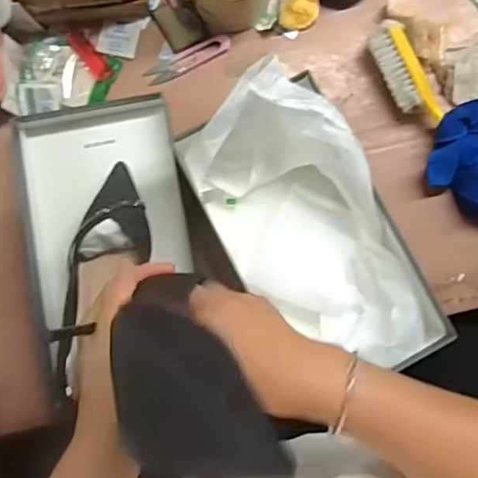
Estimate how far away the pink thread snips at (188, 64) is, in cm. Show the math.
Endpoints: (145, 76), (231, 41)
Physical size ≈ 10.5 cm
Size in pixels = √((231 − 145)² + (76 − 41)²) = 93 px
Focal length ≈ 570 px
Distance from the camera = focal length × physical size / size in pixels = 570 × 10.5 / 93 = 64.4 cm
